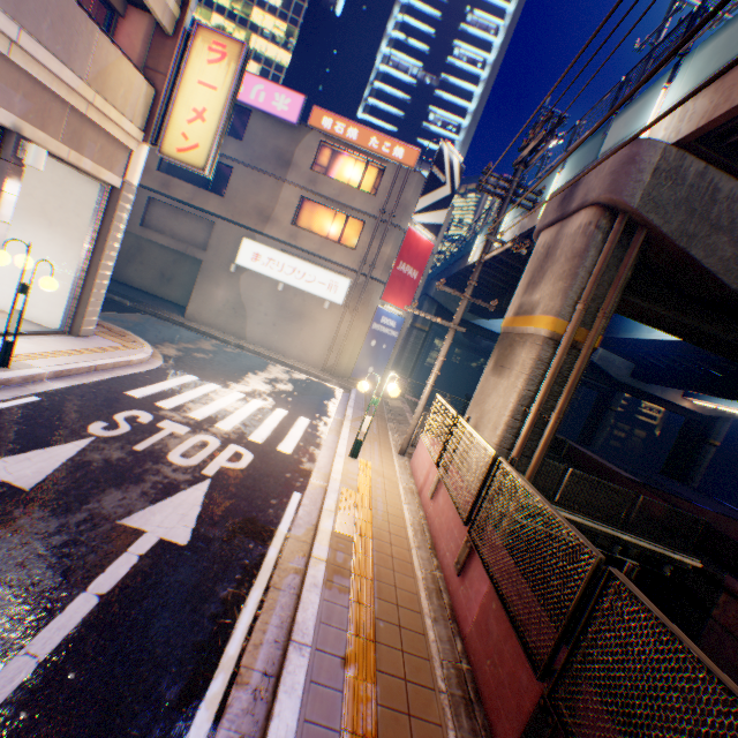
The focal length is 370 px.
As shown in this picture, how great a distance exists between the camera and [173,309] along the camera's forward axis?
21.5 metres

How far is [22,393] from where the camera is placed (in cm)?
680

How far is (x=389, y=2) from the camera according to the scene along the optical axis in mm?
43750

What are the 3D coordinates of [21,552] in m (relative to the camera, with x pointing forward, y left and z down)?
(3.83, 3.61, 1.91)

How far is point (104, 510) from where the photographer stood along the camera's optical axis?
4.82 m

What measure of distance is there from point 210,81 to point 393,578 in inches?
478

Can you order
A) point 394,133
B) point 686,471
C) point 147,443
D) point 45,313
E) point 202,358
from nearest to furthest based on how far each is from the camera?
point 147,443 → point 45,313 → point 202,358 → point 686,471 → point 394,133

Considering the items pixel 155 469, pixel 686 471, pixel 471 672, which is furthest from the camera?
pixel 686 471

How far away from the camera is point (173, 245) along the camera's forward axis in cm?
1991

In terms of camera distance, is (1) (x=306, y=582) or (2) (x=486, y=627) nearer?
(2) (x=486, y=627)

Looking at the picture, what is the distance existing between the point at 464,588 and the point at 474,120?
176 feet

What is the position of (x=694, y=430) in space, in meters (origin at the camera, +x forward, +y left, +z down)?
(37.28, -32.91, 6.23)

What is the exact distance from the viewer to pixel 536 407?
8.93 m

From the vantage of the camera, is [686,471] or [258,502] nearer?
[258,502]

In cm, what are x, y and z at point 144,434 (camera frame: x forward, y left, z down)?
(708, 430, 125)

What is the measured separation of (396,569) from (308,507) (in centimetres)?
195

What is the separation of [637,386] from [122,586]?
138 ft

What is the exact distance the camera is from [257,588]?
14.9ft

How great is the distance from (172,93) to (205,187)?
11481 millimetres

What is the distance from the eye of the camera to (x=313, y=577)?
15.7 ft

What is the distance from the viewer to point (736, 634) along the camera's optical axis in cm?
1062

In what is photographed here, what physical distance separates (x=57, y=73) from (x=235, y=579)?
966 centimetres

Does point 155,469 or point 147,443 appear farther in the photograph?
point 147,443
